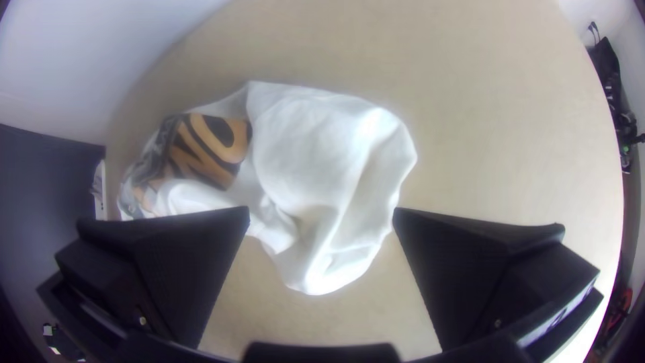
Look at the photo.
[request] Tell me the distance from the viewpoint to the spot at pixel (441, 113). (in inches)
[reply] 6.9 inches
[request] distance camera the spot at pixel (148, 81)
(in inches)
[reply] 16.9 inches
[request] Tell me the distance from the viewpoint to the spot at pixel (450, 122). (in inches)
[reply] 6.8 inches
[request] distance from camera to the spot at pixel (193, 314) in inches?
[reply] 2.2 inches
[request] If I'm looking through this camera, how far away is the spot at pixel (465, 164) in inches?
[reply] 6.4 inches
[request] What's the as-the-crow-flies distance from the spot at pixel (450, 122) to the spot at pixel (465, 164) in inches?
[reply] 1.5 inches
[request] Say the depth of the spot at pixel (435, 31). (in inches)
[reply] 7.2 inches
